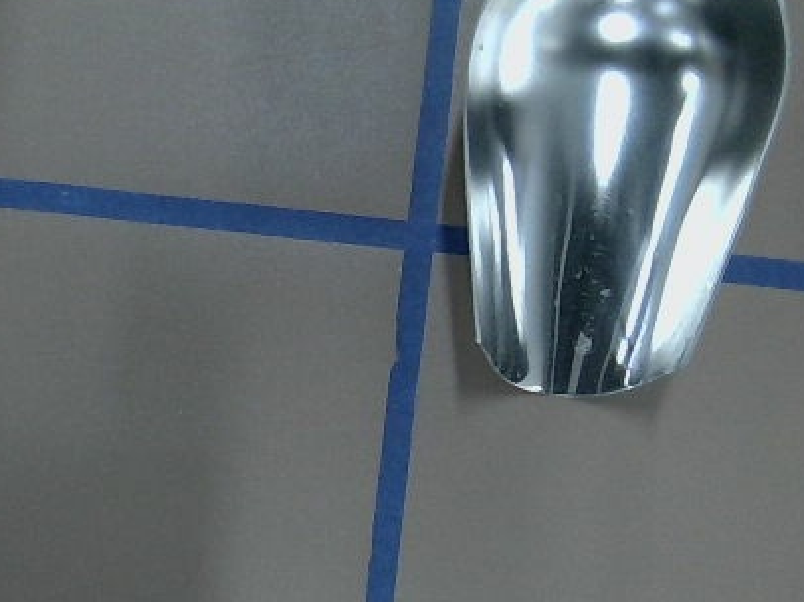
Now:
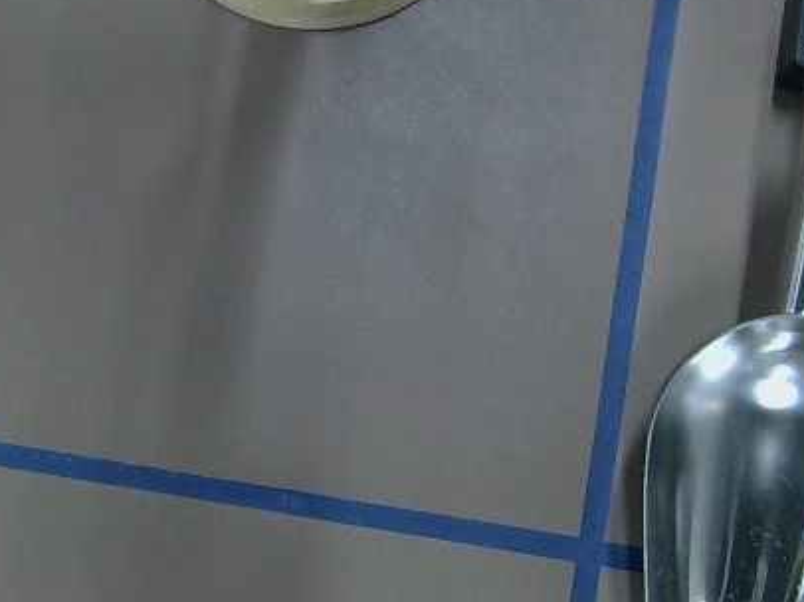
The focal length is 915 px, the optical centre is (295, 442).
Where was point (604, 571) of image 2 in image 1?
[437, 257]
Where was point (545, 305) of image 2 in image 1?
out of view
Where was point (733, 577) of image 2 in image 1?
[574, 250]
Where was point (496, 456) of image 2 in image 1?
[310, 135]
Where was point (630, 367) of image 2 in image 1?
[462, 22]
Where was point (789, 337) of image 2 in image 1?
out of view
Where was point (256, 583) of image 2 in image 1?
[40, 298]
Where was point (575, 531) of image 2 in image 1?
[402, 215]
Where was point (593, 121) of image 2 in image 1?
out of view
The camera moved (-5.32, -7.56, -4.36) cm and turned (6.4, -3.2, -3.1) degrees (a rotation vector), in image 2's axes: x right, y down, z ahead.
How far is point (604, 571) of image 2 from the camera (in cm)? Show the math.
Match in image 1: (437, 257)
Lens distortion: small
With the camera's turn undone = (437, 257) rotated by (-6.4, 3.2, 3.1) degrees = (494, 369)
Parallax in y = 369 - 571 = -202 px
Pixels from centre = 369 - 442 = -73 px
Depth = (focal length * move down - pixels from centre * move ahead) / parallax = (915 * (-7.56) - (-73) * (-4.36)) / (-202) = (-6917.4 - 318.28) / (-202) = -7235.68 / (-202) = 35.8 cm
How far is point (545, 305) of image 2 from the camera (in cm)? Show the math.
Match in image 1: out of view, so can't triangulate
Estimated depth ≈ 37.6 cm
